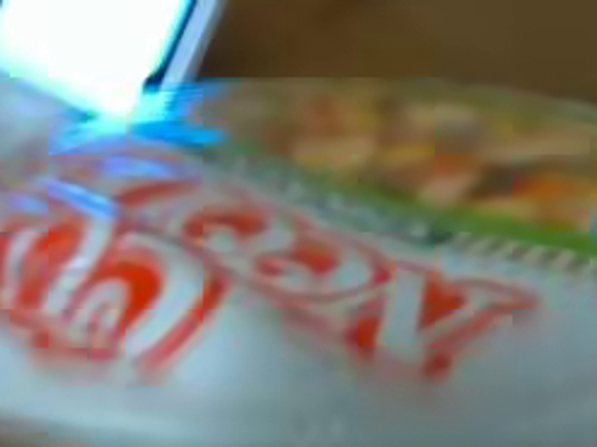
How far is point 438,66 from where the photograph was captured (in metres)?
0.472

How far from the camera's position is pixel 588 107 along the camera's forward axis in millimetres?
438

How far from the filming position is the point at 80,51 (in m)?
0.327

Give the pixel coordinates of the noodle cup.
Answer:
[337, 329]

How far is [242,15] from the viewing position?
443mm

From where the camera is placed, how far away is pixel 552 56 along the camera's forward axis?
424 mm

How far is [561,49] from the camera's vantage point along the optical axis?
416mm

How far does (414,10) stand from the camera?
447 mm
